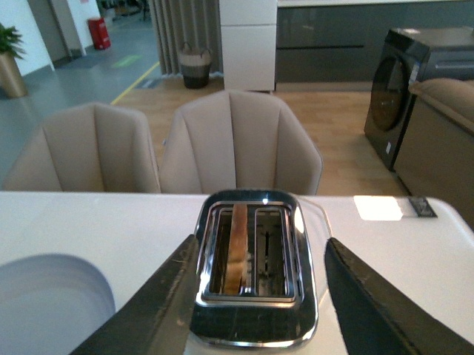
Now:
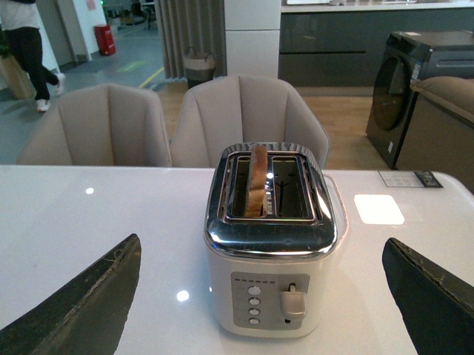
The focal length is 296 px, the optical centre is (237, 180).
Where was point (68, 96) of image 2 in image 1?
[53, 118]
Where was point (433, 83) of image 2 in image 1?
[432, 85]
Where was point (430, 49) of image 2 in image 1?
[429, 50]
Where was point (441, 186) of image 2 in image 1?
[436, 216]
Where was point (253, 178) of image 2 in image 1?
[232, 251]
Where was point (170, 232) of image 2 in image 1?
hidden
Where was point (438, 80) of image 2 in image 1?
[436, 82]
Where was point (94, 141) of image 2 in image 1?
[82, 162]
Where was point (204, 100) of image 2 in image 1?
[193, 119]
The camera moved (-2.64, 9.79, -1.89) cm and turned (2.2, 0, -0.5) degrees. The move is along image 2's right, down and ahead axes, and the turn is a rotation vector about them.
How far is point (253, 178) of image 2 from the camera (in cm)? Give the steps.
Match in image 1: (232, 251)
Lens distortion: small
Corrected for the turn = (232, 251) rotated by (-2.2, 0, 0.5) degrees = (231, 263)
Disparity in y = 263 - 178 = 85 px
Pixels from centre = 263 - 180 = 83 px
Depth = (focal length × move down - pixels from centre × move ahead) / disparity = (296 × 9.79 - 83 × (-1.89)) / 85 = (2897.84 - (-156.87)) / 85 = 3054.71 / 85 = 35.9 cm
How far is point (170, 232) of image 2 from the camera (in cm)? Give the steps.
Match in image 1: hidden, so can't triangulate
Depth by eye ≈ 59.8 cm
